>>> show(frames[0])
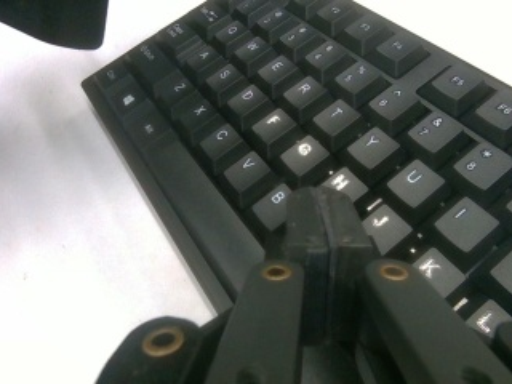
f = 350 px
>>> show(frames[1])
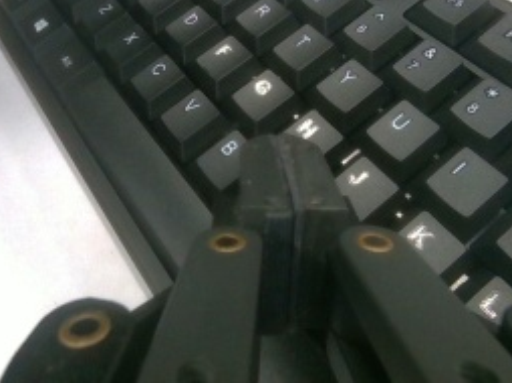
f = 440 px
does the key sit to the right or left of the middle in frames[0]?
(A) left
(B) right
(B) right
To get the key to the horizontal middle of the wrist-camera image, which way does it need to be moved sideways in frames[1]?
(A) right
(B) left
(B) left
